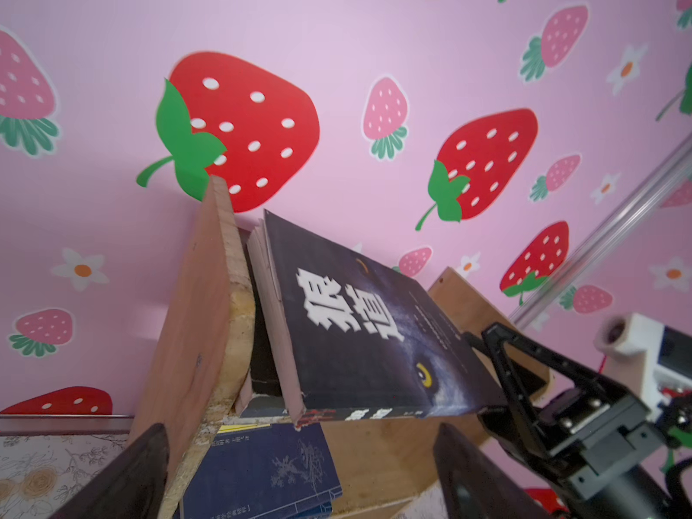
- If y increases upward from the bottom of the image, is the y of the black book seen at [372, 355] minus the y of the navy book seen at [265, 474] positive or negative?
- Positive
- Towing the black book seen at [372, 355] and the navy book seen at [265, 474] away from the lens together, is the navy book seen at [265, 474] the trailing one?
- No
